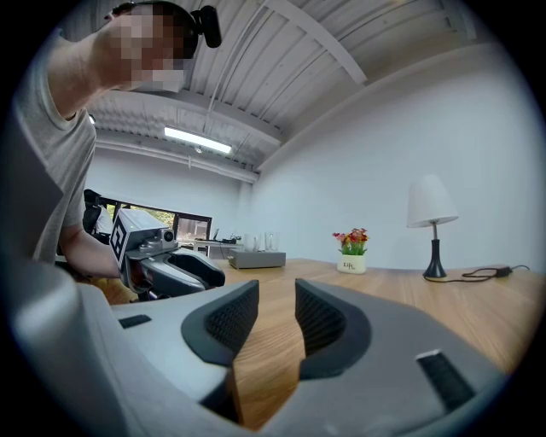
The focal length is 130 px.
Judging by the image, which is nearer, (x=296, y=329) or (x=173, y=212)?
(x=296, y=329)

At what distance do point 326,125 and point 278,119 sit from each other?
3.523ft

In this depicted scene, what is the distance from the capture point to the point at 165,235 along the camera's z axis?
0.564ft

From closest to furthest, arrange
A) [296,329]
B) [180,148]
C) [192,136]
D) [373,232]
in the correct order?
[296,329]
[373,232]
[192,136]
[180,148]

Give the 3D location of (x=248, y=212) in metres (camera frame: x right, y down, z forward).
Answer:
(-0.666, -0.122, 3.437)

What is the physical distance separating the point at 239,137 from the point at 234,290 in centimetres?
326.8

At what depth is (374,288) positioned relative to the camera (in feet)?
0.881

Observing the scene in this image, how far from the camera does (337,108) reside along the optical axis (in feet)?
4.435

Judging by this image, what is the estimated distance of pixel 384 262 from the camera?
838 mm

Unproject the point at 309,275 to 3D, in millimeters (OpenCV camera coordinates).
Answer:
(137, 223, 455)

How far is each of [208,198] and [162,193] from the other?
3.964ft

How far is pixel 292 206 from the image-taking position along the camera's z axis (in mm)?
1967

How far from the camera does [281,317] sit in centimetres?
17.3

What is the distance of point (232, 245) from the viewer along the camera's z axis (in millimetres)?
2389

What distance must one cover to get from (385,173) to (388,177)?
0.046 meters

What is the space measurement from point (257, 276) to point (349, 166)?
1419 mm

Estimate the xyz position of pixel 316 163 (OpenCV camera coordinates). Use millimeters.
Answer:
(603, -735, 1654)

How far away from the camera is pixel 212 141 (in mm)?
1934

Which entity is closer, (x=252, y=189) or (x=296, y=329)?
(x=296, y=329)

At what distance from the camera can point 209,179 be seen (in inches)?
128.93

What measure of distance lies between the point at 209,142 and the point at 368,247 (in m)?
2.705

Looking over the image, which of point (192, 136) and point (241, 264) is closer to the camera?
point (241, 264)

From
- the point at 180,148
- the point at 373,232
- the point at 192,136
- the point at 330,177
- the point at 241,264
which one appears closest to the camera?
the point at 241,264
